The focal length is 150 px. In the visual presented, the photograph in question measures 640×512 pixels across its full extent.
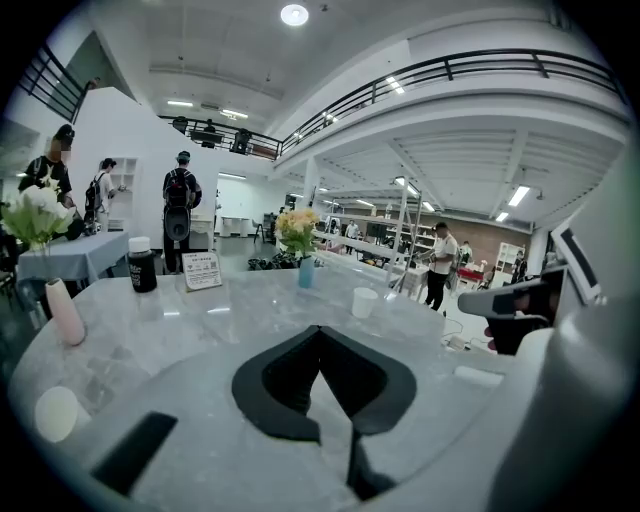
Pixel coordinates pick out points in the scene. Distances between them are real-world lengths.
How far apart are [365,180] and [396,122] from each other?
3249 millimetres

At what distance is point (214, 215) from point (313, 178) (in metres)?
2.331

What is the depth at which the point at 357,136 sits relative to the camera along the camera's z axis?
6.550 ft

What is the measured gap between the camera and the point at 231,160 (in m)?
3.797

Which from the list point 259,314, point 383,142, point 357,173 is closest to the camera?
point 259,314

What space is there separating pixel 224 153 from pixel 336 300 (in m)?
5.241

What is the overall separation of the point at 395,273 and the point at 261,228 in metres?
4.404

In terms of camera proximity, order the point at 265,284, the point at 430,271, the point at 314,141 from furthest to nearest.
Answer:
the point at 314,141
the point at 430,271
the point at 265,284

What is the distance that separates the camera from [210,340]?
0.242m

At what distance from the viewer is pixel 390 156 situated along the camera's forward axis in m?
2.697

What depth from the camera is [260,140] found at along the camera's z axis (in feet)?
13.762

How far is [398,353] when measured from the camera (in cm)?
28.7

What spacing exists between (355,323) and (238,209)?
5383 millimetres

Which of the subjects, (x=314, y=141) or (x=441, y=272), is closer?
(x=441, y=272)

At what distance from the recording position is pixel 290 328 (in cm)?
33.8

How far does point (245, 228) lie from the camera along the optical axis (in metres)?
4.921

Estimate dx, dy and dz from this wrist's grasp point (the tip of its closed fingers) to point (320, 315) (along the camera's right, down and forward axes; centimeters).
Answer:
(-0.8, 12.6, 30.2)

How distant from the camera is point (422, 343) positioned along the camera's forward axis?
1.045ft

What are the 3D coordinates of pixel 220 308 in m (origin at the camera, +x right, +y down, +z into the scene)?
(-0.269, 0.150, 0.349)

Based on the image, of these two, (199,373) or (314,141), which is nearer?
(199,373)

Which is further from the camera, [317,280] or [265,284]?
[317,280]

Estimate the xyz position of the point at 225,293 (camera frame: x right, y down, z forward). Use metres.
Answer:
(-0.302, 0.130, 0.426)

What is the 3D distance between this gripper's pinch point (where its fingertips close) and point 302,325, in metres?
0.286

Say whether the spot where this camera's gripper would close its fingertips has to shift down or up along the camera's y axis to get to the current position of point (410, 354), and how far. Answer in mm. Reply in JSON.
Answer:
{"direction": "down", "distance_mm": 186}

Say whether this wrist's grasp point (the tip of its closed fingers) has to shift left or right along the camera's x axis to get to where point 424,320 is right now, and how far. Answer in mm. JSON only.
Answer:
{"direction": "right", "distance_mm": 345}

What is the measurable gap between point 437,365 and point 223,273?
0.753m

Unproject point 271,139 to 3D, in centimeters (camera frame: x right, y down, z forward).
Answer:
(-164.6, -380.6, 424.4)
